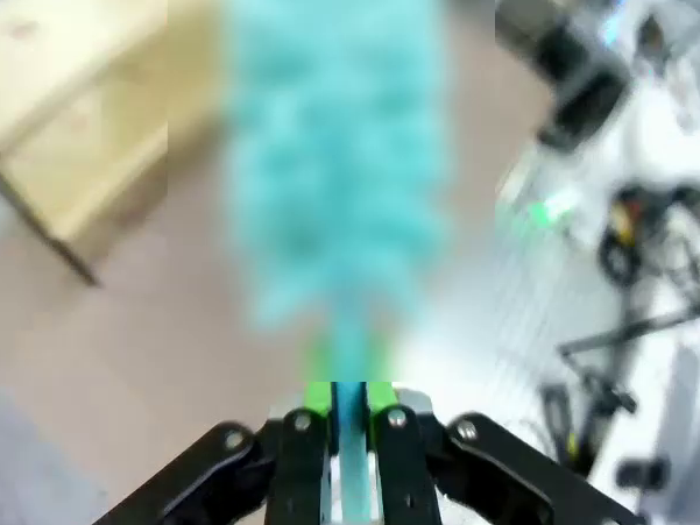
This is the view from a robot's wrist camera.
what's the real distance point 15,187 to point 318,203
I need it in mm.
About 313 mm, straight-line.
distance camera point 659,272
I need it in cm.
Looks like 89 cm.
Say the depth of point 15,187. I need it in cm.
Looks like 27 cm.
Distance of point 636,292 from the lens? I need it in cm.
About 93 cm from the camera.
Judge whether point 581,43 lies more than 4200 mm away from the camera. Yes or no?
no
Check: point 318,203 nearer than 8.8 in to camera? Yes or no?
yes
